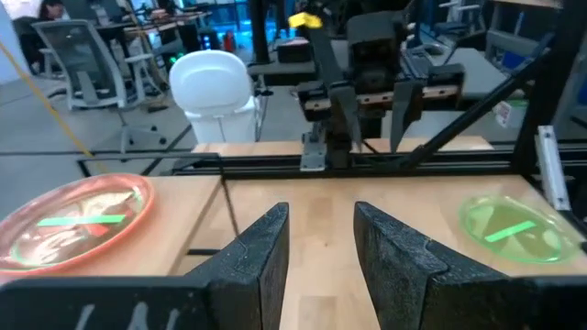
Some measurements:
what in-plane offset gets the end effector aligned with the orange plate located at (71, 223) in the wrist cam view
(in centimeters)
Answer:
Left 25.9 cm and down 11.3 cm.
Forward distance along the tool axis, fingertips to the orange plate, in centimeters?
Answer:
18.8 cm.
